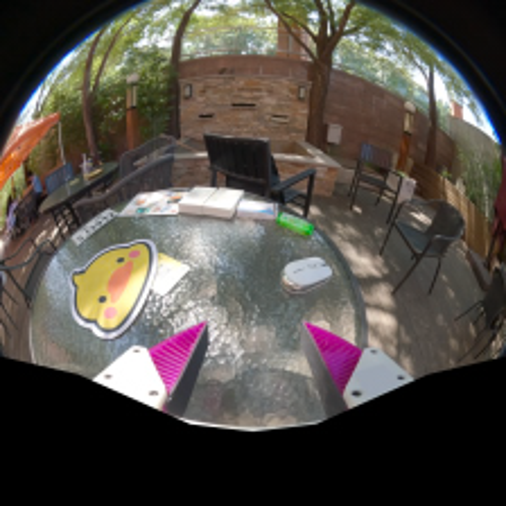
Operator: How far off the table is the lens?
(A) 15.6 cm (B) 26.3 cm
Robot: B
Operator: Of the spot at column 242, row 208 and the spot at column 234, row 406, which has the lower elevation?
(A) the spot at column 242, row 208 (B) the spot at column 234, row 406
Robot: B
